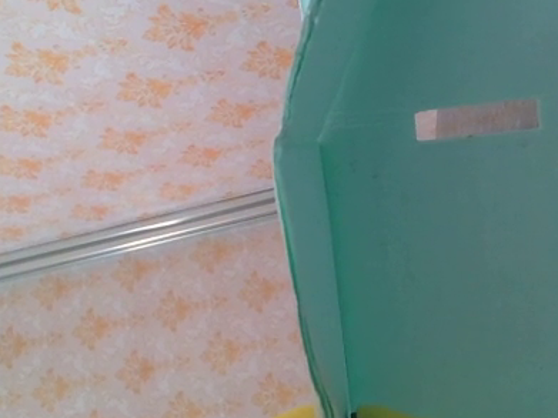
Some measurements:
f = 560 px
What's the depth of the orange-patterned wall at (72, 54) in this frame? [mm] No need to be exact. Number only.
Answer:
496
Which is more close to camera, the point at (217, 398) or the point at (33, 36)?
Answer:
point at (33, 36)
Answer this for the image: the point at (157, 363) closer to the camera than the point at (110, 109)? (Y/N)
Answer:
N
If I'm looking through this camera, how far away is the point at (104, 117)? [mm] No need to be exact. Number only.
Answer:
587
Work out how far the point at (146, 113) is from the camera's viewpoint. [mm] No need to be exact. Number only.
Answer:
590
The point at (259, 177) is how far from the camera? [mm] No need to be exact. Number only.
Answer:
761
